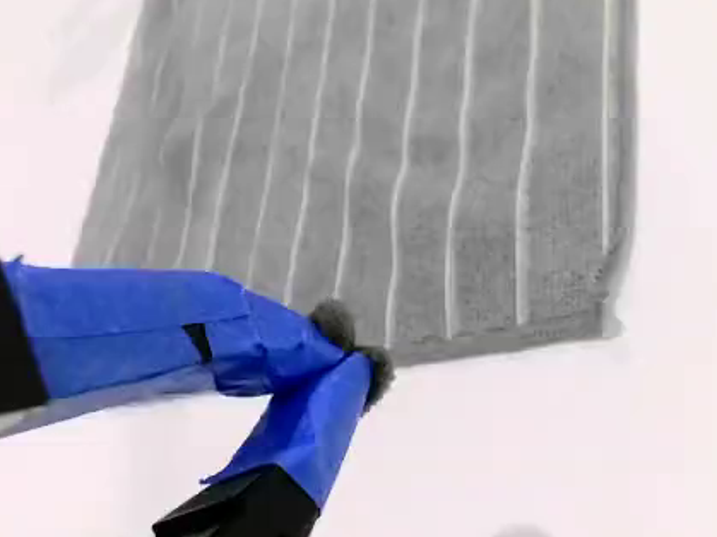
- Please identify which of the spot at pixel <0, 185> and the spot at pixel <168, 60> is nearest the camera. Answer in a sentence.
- The closer one is the spot at pixel <168, 60>.
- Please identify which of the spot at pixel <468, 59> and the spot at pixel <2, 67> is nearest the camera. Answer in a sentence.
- The closer one is the spot at pixel <468, 59>.
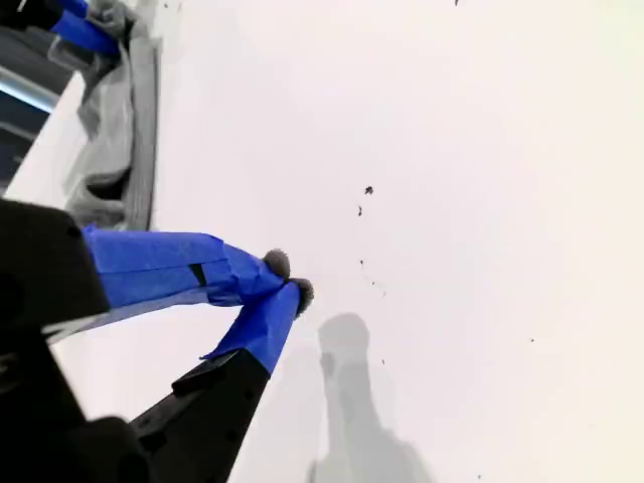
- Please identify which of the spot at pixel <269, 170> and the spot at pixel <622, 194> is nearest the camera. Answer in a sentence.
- The closer one is the spot at pixel <622, 194>.
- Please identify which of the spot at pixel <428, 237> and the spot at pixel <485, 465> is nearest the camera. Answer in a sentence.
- The closer one is the spot at pixel <485, 465>.
